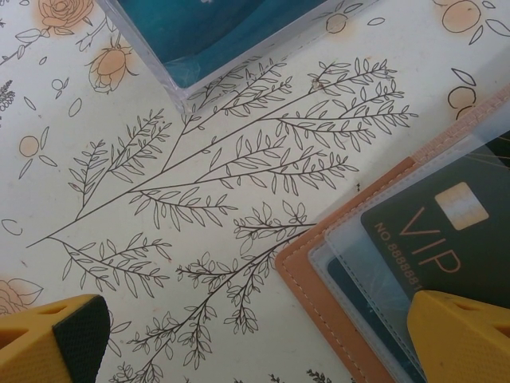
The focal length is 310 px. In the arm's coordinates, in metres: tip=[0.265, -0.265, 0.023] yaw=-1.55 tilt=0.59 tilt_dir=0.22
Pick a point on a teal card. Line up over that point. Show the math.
Teal card: at (360, 290)
Going straight down, the gripper lands at: (264, 297)
Offset right in the image: about 0.031 m
Offset up in the image: about 0.003 m
Image right, in the arm's axes = (cos(yaw), sin(yaw)) = (cos(-1.55), sin(-1.55)) = (0.021, -1.000)
Image up, in the arm's axes = (-sin(yaw), cos(yaw)) = (1.000, 0.021)
Move = offset right * image right + offset up * image up = 0.031 * (0.021, -1.000) + 0.003 * (1.000, 0.021) = (0.004, -0.031) m
New position = tip + move = (0.265, -0.265) + (0.004, -0.031) = (0.269, -0.296) m
Distance to move = sqrt(0.004^2 + (-0.031)^2) = 0.031 m
Lined up before the move (within 0.02 m)? 0.031 >= 0.02, so no
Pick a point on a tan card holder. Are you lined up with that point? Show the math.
Tan card holder: at (335, 303)
Going straight down, the gripper lands at: (264, 297)
Offset right in the image: about 0.023 m
Offset up in the image: about -0.001 m
Image right, in the arm's axes = (cos(yaw), sin(yaw)) = (cos(-1.55), sin(-1.55)) = (0.021, -1.000)
Image up, in the arm's axes = (-sin(yaw), cos(yaw)) = (1.000, 0.021)
Move = offset right * image right + offset up * image up = 0.023 * (0.021, -1.000) + (-0.001) * (1.000, 0.021) = (-0.001, -0.023) m
New position = tip + move = (0.265, -0.265) + (-0.001, -0.023) = (0.264, -0.288) m
Distance to move = sqrt((-0.001)^2 + (-0.023)^2) = 0.023 m
Lined up (within 0.02 m)? 0.023 >= 0.02, so no
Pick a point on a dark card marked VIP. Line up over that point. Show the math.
Dark card marked VIP: at (446, 231)
Going straight down, the gripper lands at: (264, 297)
Offset right in the image: about 0.056 m
Offset up in the image: about 0.021 m
Image right, in the arm's axes = (cos(yaw), sin(yaw)) = (cos(-1.55), sin(-1.55)) = (0.021, -1.000)
Image up, in the arm's axes = (-sin(yaw), cos(yaw)) = (1.000, 0.021)
Move = offset right * image right + offset up * image up = 0.056 * (0.021, -1.000) + 0.021 * (1.000, 0.021) = (0.022, -0.056) m
New position = tip + move = (0.265, -0.265) + (0.022, -0.056) = (0.287, -0.321) m
Distance to move = sqrt(0.022^2 + (-0.056)^2) = 0.060 m
Lined up before the move (within 0.02 m)? 0.060 >= 0.02, so no
